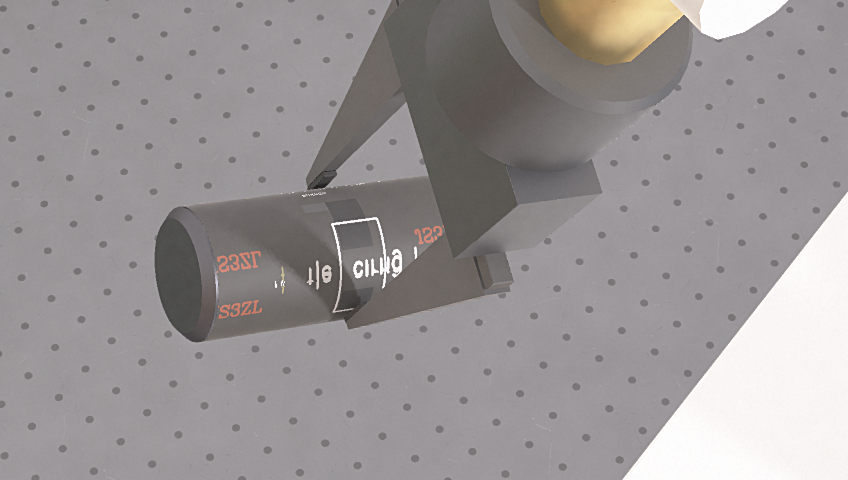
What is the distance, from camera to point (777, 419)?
1.33m

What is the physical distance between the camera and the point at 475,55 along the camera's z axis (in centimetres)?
79.2

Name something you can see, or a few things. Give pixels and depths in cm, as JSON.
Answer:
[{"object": "can", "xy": [289, 255], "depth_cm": 94.6}]

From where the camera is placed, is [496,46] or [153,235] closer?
[496,46]

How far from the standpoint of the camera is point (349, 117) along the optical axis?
0.95 m

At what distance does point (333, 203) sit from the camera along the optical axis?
966 millimetres

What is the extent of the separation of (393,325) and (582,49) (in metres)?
1.36

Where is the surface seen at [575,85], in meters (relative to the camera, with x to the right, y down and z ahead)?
(0.048, -0.049, 0.779)

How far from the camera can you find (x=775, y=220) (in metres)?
2.19

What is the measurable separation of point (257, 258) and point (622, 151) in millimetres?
1316

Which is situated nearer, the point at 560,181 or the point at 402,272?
the point at 560,181

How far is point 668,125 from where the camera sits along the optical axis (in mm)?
2245

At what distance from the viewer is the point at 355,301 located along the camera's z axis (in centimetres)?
96.8

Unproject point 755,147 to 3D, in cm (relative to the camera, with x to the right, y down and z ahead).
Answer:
(30.0, -8.4, 223.5)

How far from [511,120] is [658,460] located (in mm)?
554

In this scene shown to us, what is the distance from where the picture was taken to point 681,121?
2.25 metres

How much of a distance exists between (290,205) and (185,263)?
4.8cm
